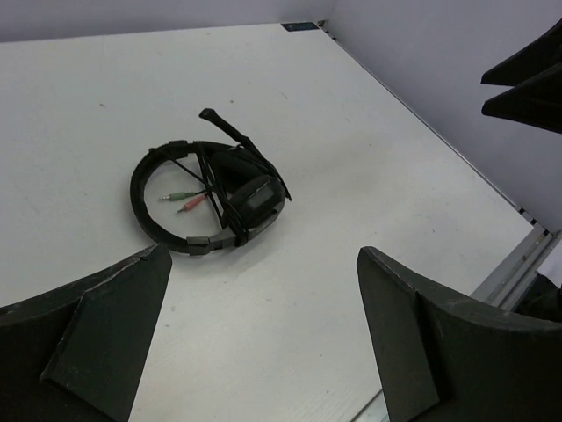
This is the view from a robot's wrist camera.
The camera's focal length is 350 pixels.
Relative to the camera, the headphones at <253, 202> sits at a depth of 40 cm.
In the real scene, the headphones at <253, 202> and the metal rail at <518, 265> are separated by 49 cm, point to point.
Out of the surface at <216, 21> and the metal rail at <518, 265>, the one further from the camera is the surface at <216, 21>.
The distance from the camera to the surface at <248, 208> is 40 cm.
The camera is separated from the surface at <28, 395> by 7 cm.
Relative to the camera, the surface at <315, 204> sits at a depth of 52 cm.
